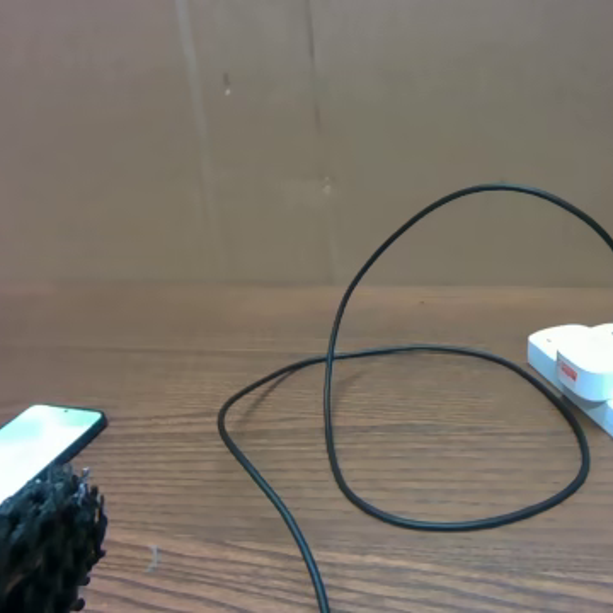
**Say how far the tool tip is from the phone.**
0.407 m

